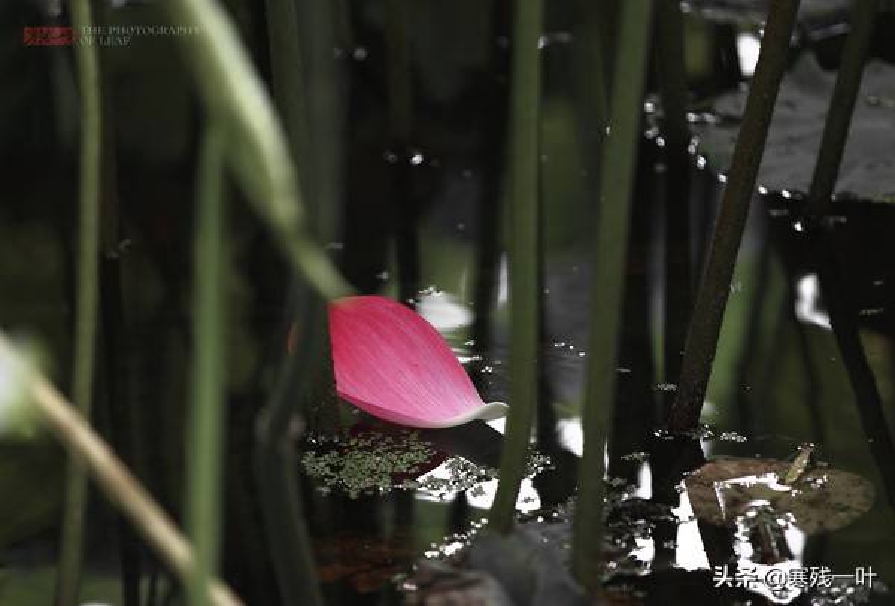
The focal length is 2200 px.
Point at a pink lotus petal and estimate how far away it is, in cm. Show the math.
Position in the image: (400, 366)
Edges: (330, 315), (492, 418)
Apparent size = sqrt((492 - 330)^2 + (418 - 315)^2) = 192 px
Actual size ≈ 10.0 cm
Depth = focal length * actual size / apparent size = 2200 * 10.0 / 192 = 114.6 cm
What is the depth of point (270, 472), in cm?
83.9
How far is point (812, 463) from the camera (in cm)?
113.1
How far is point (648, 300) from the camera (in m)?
1.350
